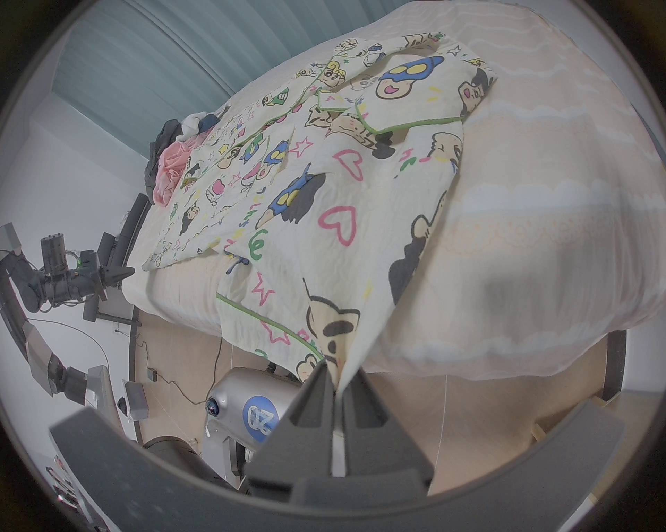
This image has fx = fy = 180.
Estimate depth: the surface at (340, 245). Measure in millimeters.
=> 83 mm
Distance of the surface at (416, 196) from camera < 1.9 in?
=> no
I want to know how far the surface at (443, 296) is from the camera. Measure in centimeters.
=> 7.8 cm
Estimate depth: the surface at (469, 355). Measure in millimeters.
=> 74 mm
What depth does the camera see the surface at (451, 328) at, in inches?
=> 3.0 in
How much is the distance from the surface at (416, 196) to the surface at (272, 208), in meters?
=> 0.093 m
